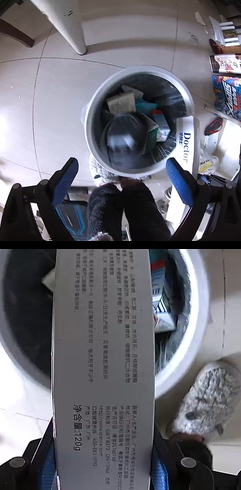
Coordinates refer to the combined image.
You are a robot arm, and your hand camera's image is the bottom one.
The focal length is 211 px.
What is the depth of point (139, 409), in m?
0.095
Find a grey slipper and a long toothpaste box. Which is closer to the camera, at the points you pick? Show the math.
Grey slipper: at (209, 399), depth ≈ 38.7 cm
Long toothpaste box: at (103, 395), depth ≈ 9.3 cm
Compare the depths: 9.3 < 38.7
Closer to the camera: long toothpaste box
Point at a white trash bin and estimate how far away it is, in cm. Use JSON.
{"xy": [200, 300], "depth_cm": 14.8}
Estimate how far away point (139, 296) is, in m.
0.095
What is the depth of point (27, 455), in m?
0.083
